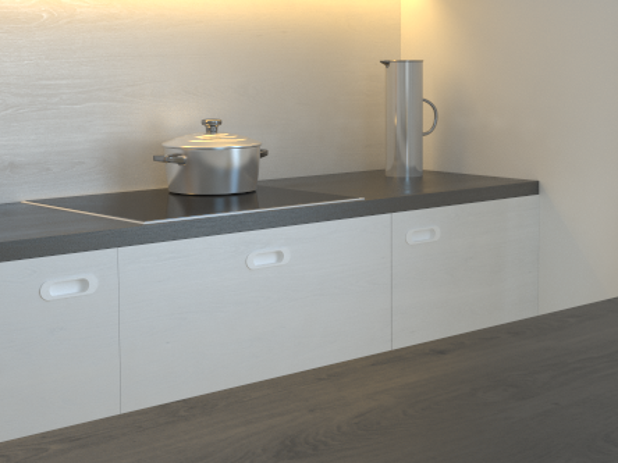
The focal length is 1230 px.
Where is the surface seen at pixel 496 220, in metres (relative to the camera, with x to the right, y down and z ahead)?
(0.53, -0.03, 3.47)

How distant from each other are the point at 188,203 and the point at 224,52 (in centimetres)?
63

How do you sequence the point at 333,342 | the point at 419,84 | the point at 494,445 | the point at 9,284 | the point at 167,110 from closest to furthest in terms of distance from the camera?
1. the point at 494,445
2. the point at 9,284
3. the point at 333,342
4. the point at 167,110
5. the point at 419,84

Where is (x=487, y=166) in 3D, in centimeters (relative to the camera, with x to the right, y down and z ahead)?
(55, -20, 373)

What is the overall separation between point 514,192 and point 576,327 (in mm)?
1868

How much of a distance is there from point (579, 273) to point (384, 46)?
0.99 metres

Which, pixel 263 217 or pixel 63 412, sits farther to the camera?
pixel 263 217

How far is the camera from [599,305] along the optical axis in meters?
1.81

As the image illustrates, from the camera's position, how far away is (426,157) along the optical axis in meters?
3.93

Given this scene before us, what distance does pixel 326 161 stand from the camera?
12.5ft

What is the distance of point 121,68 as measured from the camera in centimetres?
333

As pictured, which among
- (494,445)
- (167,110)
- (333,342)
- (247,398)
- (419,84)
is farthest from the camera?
(419,84)

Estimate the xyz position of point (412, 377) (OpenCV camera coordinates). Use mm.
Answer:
(121, 169, 1435)

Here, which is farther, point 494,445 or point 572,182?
point 572,182

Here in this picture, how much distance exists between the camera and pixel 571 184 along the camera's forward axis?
3483 mm

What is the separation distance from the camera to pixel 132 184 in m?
3.39

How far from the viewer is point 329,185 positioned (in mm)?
3501

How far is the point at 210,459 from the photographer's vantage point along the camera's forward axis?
3.84 feet

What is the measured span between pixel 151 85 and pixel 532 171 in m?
1.12

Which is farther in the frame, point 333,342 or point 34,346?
point 333,342

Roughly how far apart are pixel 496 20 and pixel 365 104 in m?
0.52

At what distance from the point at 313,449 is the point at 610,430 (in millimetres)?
295

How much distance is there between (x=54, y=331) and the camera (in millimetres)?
2628
